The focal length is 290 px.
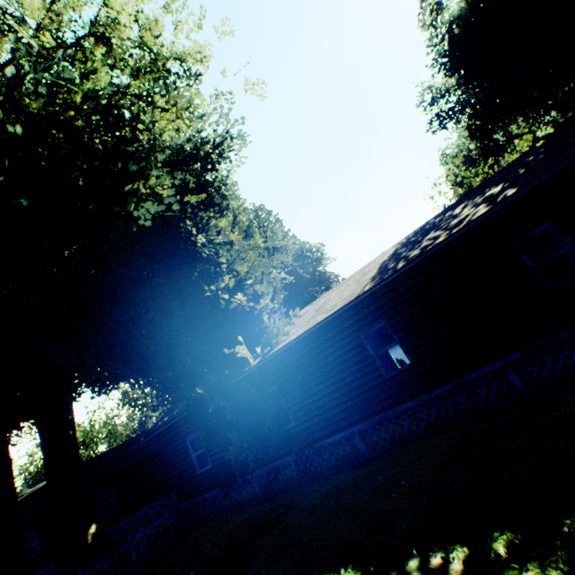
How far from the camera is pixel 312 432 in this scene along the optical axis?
10531mm

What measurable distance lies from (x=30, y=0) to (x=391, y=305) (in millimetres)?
10833

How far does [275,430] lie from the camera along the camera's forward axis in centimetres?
1130

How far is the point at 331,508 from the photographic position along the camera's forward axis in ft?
24.8

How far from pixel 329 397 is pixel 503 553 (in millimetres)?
6723

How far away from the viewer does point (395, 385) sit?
9.17 meters

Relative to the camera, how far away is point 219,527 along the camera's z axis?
11102mm

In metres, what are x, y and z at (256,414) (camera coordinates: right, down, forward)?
(-1.16, 4.77, 10.78)

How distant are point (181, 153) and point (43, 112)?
7.09 metres

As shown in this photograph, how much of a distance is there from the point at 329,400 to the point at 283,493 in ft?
13.7

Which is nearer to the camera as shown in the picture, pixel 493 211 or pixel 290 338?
pixel 493 211

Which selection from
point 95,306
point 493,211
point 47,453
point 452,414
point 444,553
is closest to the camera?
point 444,553

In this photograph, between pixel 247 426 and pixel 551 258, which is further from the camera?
pixel 247 426

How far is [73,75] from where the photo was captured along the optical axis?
7.50 meters

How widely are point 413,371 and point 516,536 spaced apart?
5.28 metres

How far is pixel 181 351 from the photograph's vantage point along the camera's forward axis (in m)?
13.6

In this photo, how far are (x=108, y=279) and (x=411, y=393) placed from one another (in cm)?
1217

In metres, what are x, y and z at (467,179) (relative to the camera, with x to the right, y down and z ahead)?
(26.49, -15.92, 42.28)

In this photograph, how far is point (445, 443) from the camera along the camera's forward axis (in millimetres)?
7590

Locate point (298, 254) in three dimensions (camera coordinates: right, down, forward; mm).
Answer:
(1047, -3057, 26797)

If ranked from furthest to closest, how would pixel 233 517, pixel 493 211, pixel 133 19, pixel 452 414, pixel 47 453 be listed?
pixel 47 453 → pixel 233 517 → pixel 452 414 → pixel 133 19 → pixel 493 211

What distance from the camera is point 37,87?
5574mm

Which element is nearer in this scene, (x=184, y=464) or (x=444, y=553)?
(x=444, y=553)
